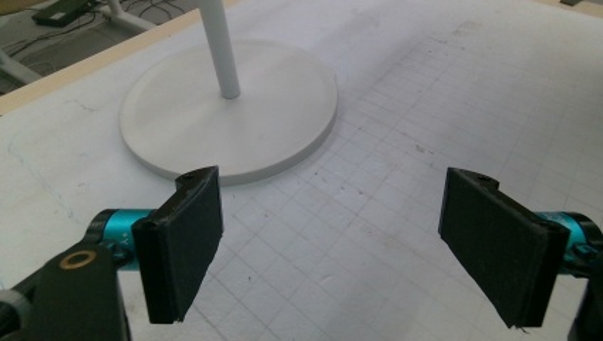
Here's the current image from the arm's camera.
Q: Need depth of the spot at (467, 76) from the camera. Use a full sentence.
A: Looking through the camera, the spot at (467, 76) is about 33.5cm away.
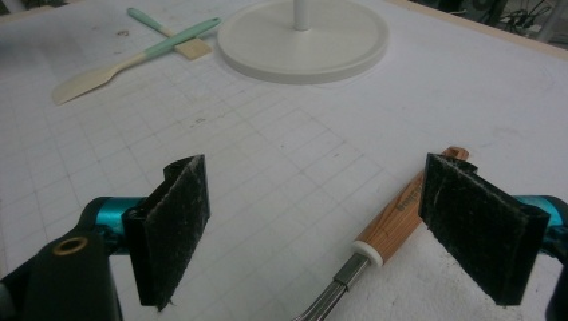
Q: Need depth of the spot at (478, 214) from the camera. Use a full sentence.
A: Looking through the camera, the spot at (478, 214) is about 7.3cm away.
